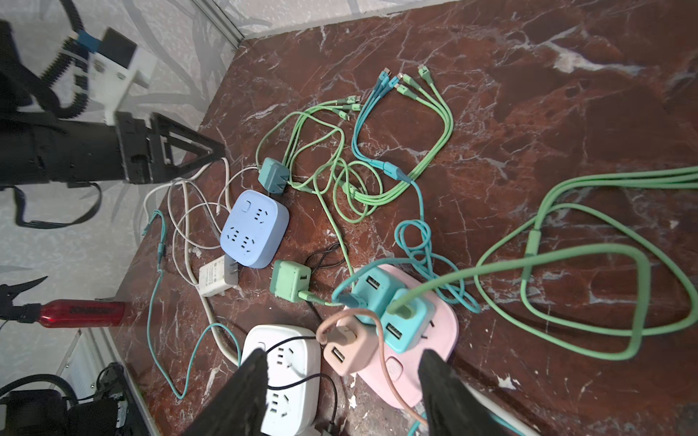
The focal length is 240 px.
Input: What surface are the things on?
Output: They are on a dark reddish-brown surface with a marbled pattern.
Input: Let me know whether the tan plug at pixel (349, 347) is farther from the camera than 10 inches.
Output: No
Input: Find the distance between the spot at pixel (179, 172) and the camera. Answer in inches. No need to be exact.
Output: 11 inches from the camera.
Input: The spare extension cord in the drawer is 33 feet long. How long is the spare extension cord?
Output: 33 feet
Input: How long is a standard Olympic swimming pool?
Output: An Olympic swimming pool is 50 metres long.
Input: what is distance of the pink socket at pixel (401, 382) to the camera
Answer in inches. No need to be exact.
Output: Estimated at 8 inches.
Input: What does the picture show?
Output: Power strips, chargers and tangled green, blue and white cables lie on a dark reddish marbled surface, with robot arms and grippers at the left and bottom edges.
